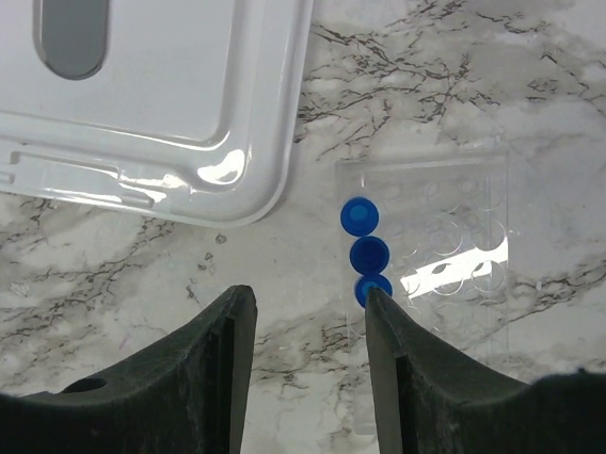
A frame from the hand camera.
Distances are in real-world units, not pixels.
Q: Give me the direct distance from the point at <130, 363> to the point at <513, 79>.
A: about 21.3 centimeters
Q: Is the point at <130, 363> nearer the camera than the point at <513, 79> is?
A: yep
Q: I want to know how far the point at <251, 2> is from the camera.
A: about 21.3 centimeters
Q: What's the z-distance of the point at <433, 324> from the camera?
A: about 24.5 centimeters
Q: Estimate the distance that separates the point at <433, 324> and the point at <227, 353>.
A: about 16.4 centimeters
